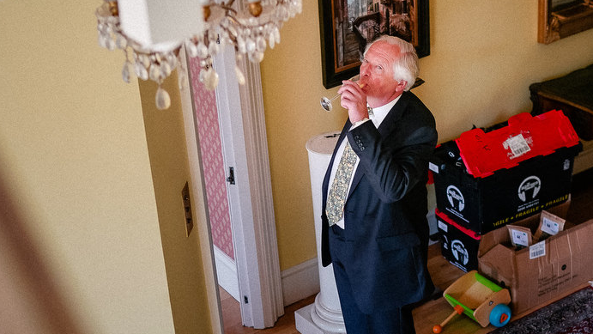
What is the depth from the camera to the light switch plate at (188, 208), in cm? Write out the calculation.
Edges: (184, 183), (190, 235)
Actual span across the line of sight ~ 17.7 cm
Span in the image = sqrt((190 - 184)**2 + (235 - 183)**2) = 52 px
Focal length ~ 920 px
Depth = focal length * actual span / span in the image = 920 * 17.7 / 52 = 313.2 cm
